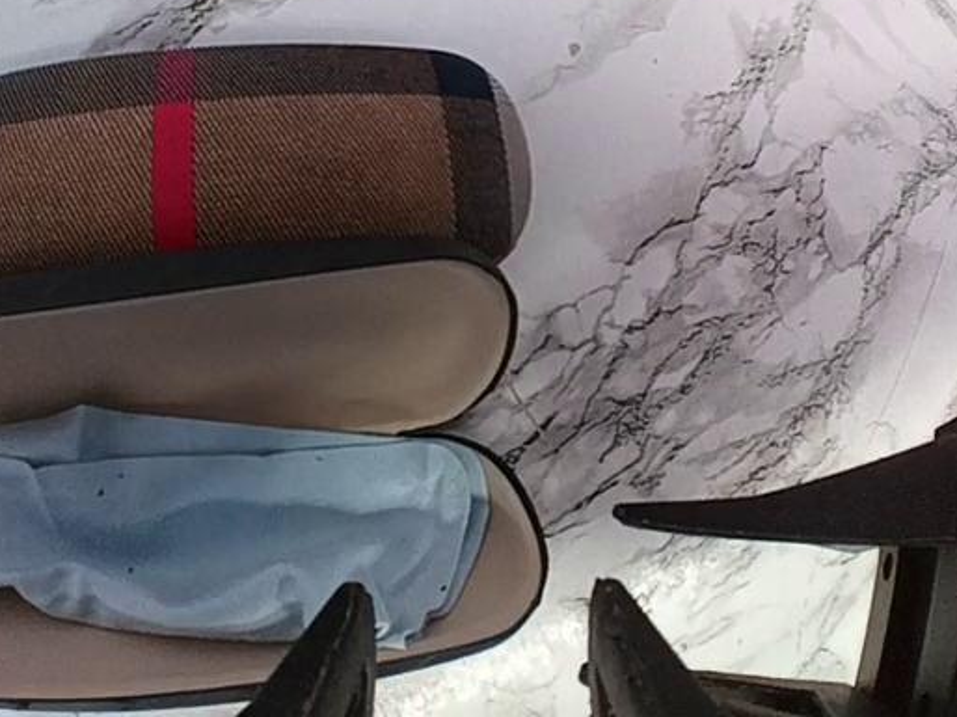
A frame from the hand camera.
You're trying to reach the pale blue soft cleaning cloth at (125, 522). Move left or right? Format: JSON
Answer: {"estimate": "left"}
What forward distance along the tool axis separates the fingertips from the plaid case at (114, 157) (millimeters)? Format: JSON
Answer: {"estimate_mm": 59}
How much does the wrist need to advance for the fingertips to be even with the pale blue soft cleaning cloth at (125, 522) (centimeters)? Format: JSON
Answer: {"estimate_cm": 3.1}
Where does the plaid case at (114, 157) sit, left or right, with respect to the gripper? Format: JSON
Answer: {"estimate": "left"}
